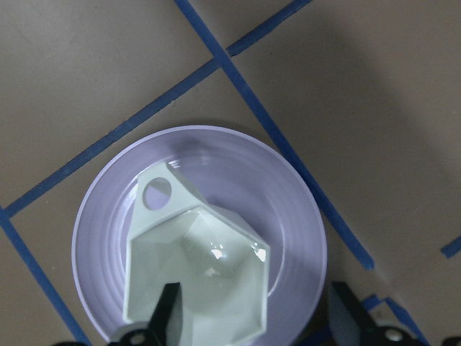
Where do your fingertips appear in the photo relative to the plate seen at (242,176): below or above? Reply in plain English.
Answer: In the photo, the fingertips are below the plate seen at (242,176).
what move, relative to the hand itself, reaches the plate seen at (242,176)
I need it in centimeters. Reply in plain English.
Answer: I can touch the plate with my fingertips by moving 0.4 centimetres left, 4.3 centimetres up and 12.1 centimetres forward.
